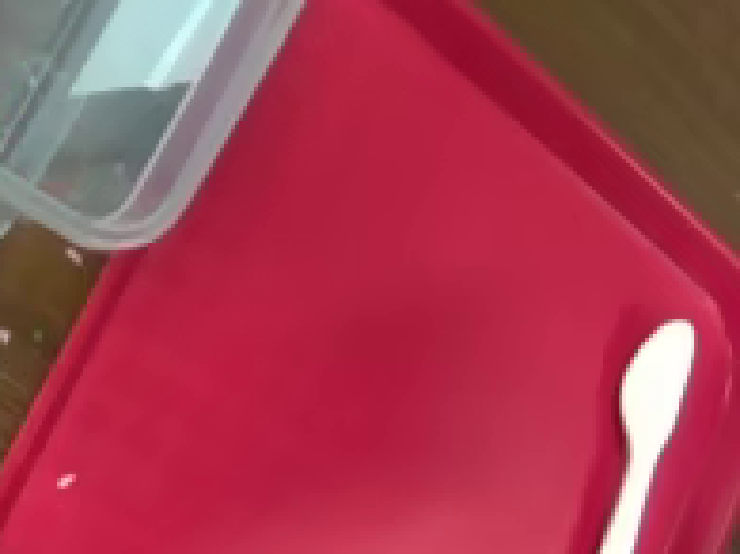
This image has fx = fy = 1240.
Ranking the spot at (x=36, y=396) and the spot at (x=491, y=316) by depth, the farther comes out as the spot at (x=491, y=316).
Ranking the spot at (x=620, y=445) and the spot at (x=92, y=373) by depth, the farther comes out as the spot at (x=620, y=445).
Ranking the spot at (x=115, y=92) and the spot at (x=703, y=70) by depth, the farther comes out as the spot at (x=703, y=70).
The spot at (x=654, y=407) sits 51.1 cm from the camera.
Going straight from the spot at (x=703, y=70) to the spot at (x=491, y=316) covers 15.5 cm.
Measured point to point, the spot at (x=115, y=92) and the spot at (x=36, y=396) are 9.7 cm apart.
